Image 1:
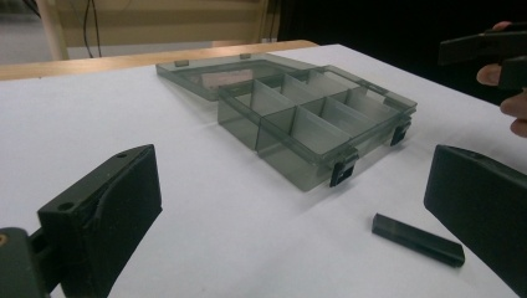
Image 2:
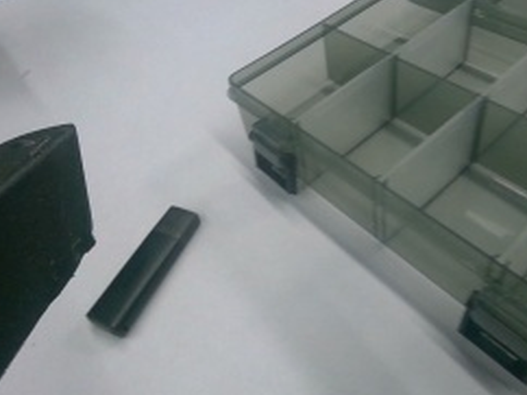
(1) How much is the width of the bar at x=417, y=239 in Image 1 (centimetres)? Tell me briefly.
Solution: The bar at x=417, y=239 in Image 1 has a width of 1.6 cm.
